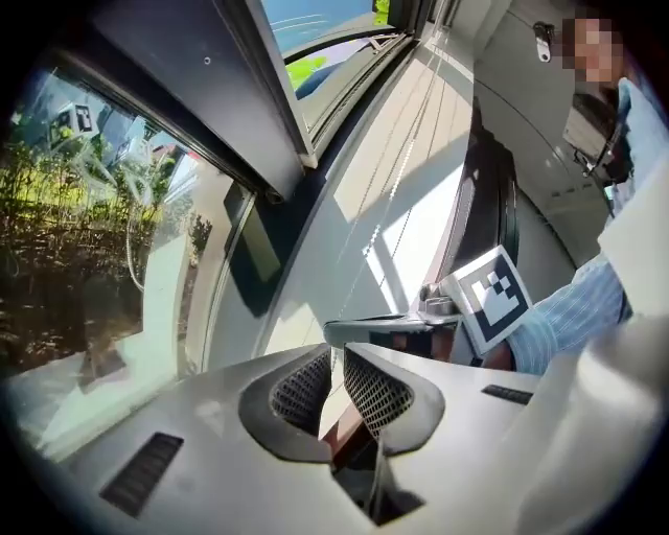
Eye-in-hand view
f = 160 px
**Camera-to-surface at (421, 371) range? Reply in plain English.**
The camera depth at the surface at (421, 371) is 2.5 inches.

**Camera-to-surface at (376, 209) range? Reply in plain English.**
The camera depth at the surface at (376, 209) is 11.4 inches.

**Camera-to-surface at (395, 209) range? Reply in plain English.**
The camera depth at the surface at (395, 209) is 11.3 inches.

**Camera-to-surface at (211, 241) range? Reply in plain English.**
The camera depth at the surface at (211, 241) is 11.3 inches.

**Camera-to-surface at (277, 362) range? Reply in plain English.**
The camera depth at the surface at (277, 362) is 3.0 inches.

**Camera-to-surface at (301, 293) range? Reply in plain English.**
The camera depth at the surface at (301, 293) is 11.9 inches.

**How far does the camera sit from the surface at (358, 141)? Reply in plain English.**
Judging by eye, the surface at (358, 141) is 11.3 inches from the camera.

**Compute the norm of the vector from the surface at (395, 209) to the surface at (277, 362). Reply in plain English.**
Measured in 3D, the distance from the surface at (395, 209) to the surface at (277, 362) is 12.1 inches.

